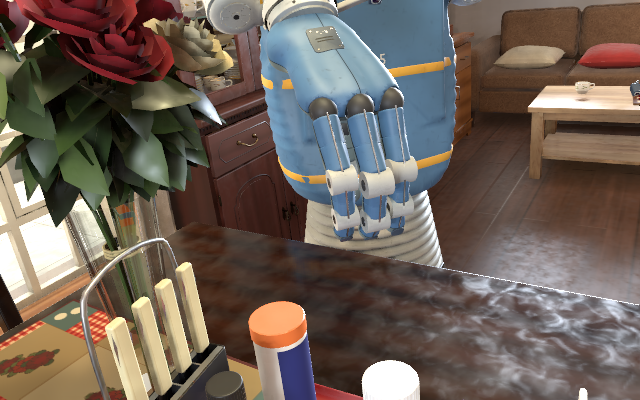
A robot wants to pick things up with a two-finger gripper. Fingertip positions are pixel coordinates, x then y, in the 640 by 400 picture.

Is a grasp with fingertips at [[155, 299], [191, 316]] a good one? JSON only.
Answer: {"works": true}

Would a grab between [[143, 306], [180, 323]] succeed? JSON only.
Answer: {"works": false, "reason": "blocked"}

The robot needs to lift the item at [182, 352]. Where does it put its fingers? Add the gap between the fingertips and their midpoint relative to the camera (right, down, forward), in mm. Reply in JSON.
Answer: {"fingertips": [[150, 306], [188, 312]], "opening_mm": 45, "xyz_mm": [-145, 106, 517]}

